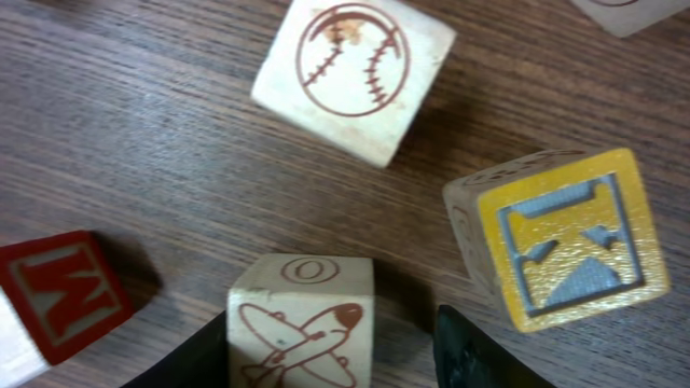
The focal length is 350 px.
Input: Please report the distance between the fingertips and the baseball cube at (x=355, y=65).
Output: 7 centimeters from the fingertips.
Input: The airplane cube at (x=303, y=324): nearer than 6 centimeters to the end effector's fingertips?
Output: Yep
